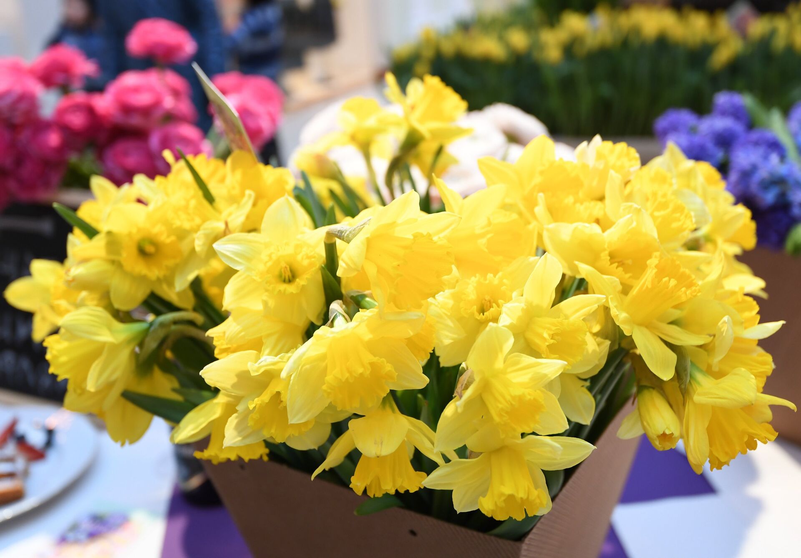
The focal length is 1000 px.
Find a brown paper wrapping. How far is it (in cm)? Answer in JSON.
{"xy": [409, 534], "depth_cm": 53.9}
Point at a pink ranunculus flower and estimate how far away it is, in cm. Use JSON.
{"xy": [253, 103], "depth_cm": 89.0}
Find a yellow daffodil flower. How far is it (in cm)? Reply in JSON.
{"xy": [506, 473], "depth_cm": 48.8}
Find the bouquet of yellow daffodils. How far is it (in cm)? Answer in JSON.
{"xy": [415, 310], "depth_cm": 48.0}
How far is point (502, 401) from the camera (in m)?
0.47
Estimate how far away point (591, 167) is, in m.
0.56
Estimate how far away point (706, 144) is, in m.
0.83
